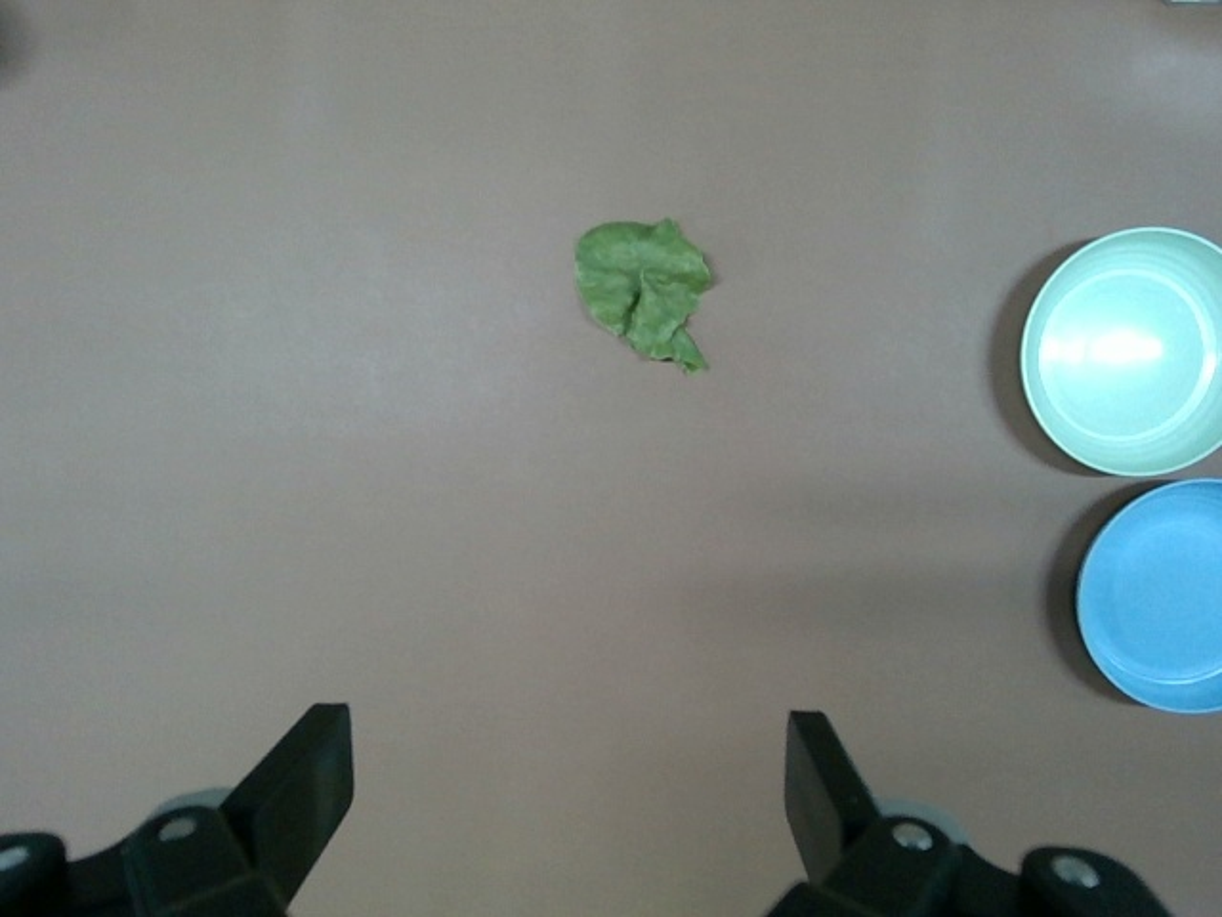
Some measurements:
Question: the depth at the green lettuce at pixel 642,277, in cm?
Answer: 59.9 centimeters

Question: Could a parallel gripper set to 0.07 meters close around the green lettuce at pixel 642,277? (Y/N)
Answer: N

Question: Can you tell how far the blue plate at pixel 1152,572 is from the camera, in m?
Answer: 0.620 meters

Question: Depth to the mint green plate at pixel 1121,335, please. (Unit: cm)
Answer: 60.7 centimeters

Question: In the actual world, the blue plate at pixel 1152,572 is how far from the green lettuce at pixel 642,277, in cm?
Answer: 49.5 centimeters

